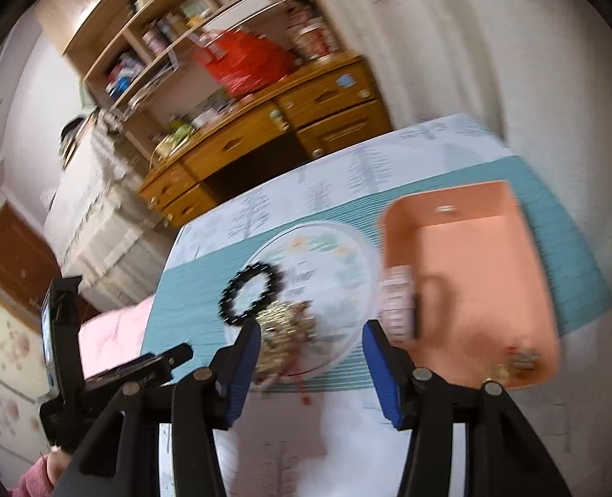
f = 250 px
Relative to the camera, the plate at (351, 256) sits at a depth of 27.5cm.
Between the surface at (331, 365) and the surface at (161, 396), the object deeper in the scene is the surface at (331, 365).
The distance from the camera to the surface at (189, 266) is 43.9cm.
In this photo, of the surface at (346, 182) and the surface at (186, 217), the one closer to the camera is the surface at (346, 182).
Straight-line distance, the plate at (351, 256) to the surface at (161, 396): 23.6cm.
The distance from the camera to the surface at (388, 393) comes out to 7.4cm.
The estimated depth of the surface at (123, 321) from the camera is 74.3cm.
